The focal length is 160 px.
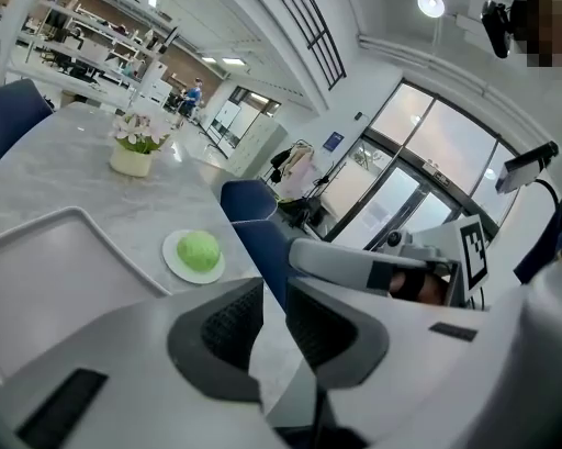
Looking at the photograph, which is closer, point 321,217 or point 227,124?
point 321,217

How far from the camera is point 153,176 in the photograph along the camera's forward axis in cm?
44.7

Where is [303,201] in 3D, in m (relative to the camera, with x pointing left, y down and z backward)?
(-0.465, -0.469, -3.351)

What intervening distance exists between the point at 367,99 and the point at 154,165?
14.298 ft

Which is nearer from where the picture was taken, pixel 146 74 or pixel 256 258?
pixel 256 258

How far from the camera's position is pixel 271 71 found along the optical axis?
9.966 ft

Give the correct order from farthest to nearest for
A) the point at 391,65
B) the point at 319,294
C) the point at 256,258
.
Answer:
the point at 391,65, the point at 256,258, the point at 319,294

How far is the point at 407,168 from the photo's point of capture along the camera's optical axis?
107.65 inches

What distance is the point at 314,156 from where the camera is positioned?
11.389 feet

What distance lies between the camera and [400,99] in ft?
8.660

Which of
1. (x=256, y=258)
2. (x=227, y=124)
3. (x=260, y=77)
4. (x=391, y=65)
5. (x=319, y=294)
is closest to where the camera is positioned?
(x=319, y=294)

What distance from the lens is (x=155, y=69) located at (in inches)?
100.57

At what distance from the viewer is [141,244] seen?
0.929ft

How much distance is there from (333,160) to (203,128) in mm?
4932

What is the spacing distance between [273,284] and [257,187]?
1.972ft

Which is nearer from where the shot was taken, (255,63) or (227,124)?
(255,63)

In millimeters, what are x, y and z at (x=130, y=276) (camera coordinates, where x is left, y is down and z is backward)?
(252, 98, -219)

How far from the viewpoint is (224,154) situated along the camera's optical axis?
15.724 ft

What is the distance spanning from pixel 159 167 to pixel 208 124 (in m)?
6.180

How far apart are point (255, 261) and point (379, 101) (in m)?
4.325

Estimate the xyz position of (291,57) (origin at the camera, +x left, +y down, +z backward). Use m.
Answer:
(-0.216, -2.864, -1.993)

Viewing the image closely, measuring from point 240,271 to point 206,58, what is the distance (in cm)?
655.1

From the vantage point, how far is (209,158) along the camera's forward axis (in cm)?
369.3
